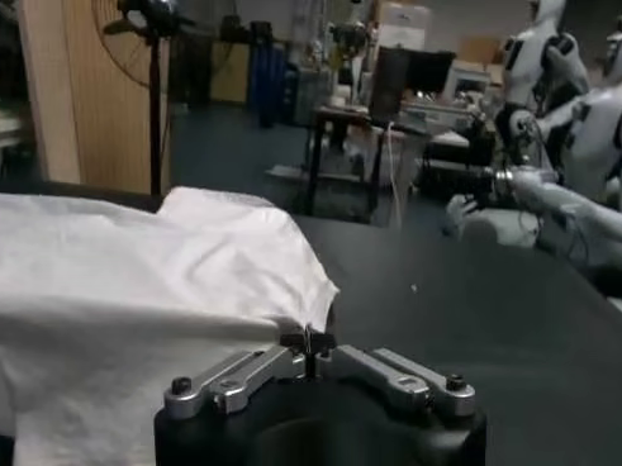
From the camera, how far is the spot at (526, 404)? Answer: It's 34.6 cm away.
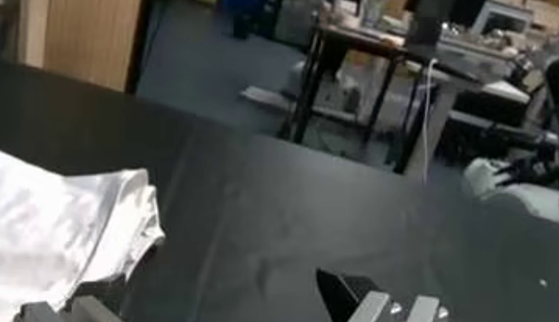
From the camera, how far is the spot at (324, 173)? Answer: It's 59.6 cm away.
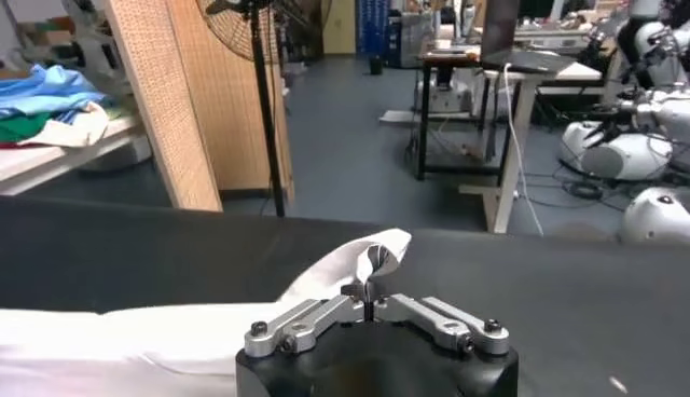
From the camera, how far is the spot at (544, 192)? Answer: It's 211.5 cm away.
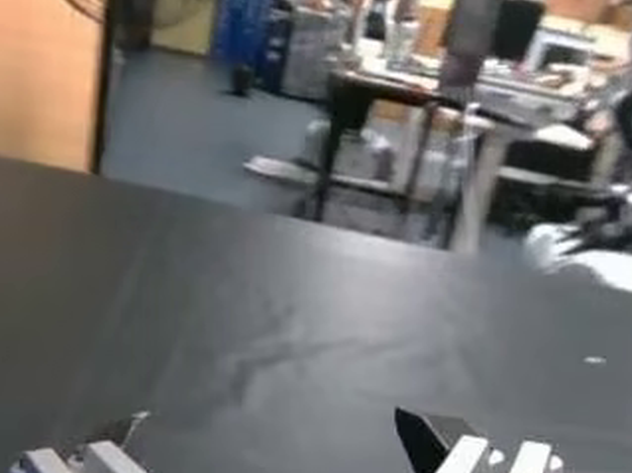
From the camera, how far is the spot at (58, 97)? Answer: It's 189.1 cm away.
